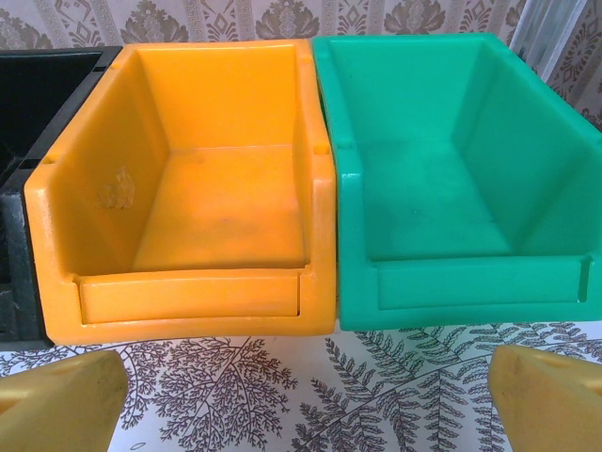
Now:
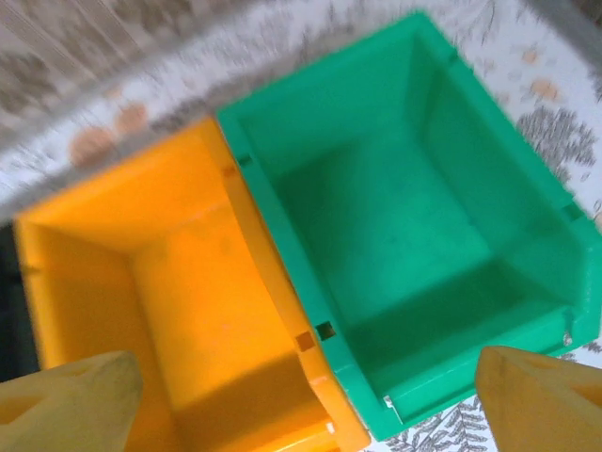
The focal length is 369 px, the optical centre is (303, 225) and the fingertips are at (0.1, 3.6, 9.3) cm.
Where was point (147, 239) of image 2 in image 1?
[194, 147]
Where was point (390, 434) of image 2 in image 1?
[360, 320]
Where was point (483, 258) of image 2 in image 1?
[499, 251]
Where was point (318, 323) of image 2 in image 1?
[339, 140]
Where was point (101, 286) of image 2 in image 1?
[145, 133]
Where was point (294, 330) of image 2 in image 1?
[315, 143]
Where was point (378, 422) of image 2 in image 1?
[352, 287]
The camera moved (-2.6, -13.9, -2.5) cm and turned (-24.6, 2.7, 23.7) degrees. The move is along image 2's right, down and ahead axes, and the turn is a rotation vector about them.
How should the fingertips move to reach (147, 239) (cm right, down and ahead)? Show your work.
Same point in image 1: (194, 147)
Lens distortion: small
With the camera's turn undone = (194, 147) rotated by (24.6, -2.7, -23.7) degrees = (90, 25)
Shift in y = 25 - 239 = -214 px
Pixels from centre = 25 - 225 = -200 px
Depth = (focal length * move down - pixels from centre * move ahead) / shift = (369 * (-13.9) - (-200) * (-2.5)) / (-214) = (-5129.1 - 500) / (-214) = -5629.1 / (-214) = 26.3 cm
Right of the camera ≈ -11.3 cm
Down from the camera ≈ 1.0 cm
From the fingertips = (right, down, depth) - fingertips = (-11.3, 1.0, 26.3) - (0.1, 3.6, 9.3) = (-11.4, -2.6, 17.0) cm
Between the fingers? no
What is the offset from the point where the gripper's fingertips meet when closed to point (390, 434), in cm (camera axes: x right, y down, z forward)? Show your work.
Same point in image 1: (360, 320)
Lens distortion: small
With the camera's turn undone = (360, 320) rotated by (24.6, -2.7, -23.7) degrees = (343, 136)
Shift in y = 136 - 434 = -298 px
Pixels from centre = 136 - 225 = -89 px
Depth = (focal length * move down - pixels from centre * move ahead) / shift = (369 * (-13.9) - (-89) * (-2.5)) / (-298) = (-5129.1 - 222.5) / (-298) = -5351.6 / (-298) = 18.0 cm
Right of the camera = (x - centre x) * depth / focal length = (390 - 303) * 18.0 / 369 = 4.2 cm
Down from the camera = (y - centre y) * depth / focal length = (434 - 225) * 18.0 / 369 = 10.2 cm
From the fingertips = (right, down, depth) - fingertips = (4.2, 10.2, 18.0) - (0.1, 3.6, 9.3) = (4.1, 6.6, 8.7) cm
Between the fingers? no
